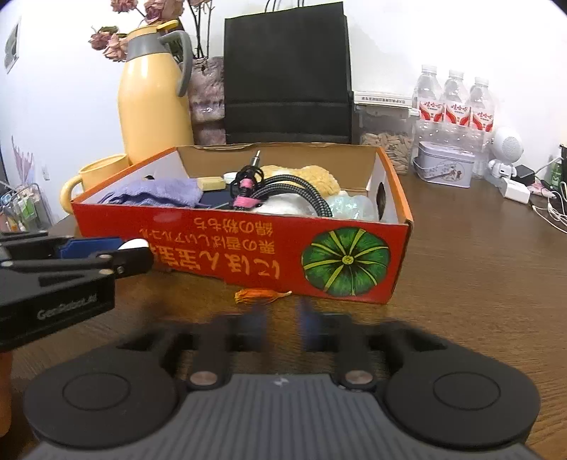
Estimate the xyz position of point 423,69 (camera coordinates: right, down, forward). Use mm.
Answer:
(283, -335, 396)

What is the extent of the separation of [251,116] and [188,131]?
12.9cm

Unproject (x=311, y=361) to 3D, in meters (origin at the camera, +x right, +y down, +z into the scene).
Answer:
(0.018, 0.076, 0.148)

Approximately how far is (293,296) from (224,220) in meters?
0.077

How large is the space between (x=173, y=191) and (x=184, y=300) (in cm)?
13.6

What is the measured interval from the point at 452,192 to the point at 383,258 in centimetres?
32.0

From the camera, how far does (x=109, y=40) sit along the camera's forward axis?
1.133 ft

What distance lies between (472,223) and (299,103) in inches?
14.04

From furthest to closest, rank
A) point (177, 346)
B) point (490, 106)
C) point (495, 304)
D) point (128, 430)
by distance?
point (490, 106) → point (495, 304) → point (177, 346) → point (128, 430)

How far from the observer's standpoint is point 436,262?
22.5cm

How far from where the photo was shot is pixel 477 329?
0.492 ft

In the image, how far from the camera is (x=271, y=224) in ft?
0.549

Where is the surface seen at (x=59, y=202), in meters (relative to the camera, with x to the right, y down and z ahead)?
(-1.285, -0.199, 1.108)

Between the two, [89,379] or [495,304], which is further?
[495,304]

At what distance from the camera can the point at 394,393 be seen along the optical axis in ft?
0.155

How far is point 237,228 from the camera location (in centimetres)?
17.6

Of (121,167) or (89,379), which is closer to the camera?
(89,379)

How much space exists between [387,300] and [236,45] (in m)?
0.519

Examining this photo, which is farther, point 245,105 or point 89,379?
point 245,105

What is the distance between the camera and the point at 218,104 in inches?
19.58

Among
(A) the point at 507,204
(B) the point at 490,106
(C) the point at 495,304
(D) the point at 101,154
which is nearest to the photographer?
(C) the point at 495,304

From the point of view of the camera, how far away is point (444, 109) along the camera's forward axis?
0.410 m

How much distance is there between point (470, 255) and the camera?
0.229 metres
